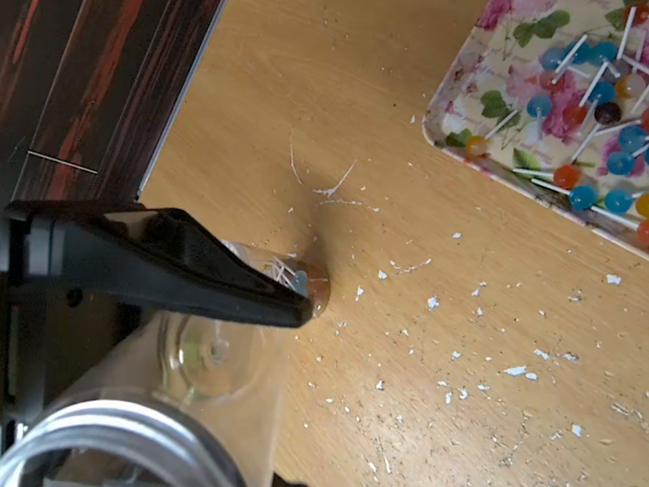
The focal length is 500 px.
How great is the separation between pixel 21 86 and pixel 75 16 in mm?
117

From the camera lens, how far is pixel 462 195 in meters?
0.424

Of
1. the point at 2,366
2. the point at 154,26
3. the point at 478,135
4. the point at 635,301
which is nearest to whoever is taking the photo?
the point at 2,366

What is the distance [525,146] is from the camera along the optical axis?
398mm

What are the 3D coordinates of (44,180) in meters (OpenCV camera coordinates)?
(-0.425, -0.090, 0.685)

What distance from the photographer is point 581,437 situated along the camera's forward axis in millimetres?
353

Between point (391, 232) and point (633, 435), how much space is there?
7.99 inches

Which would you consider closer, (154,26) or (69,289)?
(69,289)

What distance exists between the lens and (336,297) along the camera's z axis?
0.478 meters

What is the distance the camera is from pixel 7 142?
625mm

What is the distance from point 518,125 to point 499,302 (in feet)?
0.402

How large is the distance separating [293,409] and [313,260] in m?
0.135

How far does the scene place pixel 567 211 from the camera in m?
0.372

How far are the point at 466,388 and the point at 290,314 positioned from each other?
0.276m

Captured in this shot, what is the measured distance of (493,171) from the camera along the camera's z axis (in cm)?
40.5

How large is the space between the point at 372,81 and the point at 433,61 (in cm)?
5.9

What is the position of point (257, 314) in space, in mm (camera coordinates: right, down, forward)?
(-21, 20, 153)

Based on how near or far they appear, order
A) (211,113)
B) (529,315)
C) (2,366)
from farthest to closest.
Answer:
(211,113), (529,315), (2,366)

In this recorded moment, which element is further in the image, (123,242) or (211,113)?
(211,113)

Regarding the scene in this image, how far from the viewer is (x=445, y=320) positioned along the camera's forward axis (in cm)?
41.5

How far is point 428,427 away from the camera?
409 millimetres

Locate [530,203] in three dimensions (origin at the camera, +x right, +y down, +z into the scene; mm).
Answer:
(141, -27, 393)

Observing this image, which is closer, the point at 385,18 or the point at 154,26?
the point at 385,18
